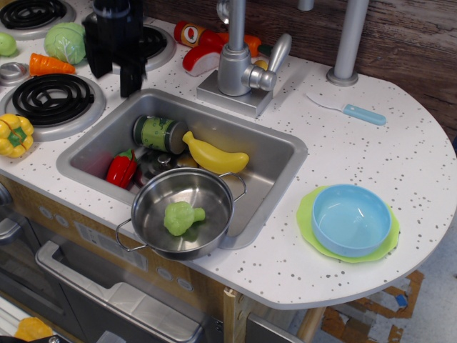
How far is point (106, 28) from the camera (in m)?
0.48
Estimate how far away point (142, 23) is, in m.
0.51
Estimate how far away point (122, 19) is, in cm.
47.5
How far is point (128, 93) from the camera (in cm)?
52.7
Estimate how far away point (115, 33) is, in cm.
47.9
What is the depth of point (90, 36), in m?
0.52
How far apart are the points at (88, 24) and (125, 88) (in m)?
0.09
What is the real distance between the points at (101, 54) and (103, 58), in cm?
0.5
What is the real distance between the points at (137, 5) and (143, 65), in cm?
6.5
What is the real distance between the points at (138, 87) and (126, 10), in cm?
10.2
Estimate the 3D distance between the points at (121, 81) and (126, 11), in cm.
8.2
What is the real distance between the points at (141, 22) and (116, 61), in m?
0.05
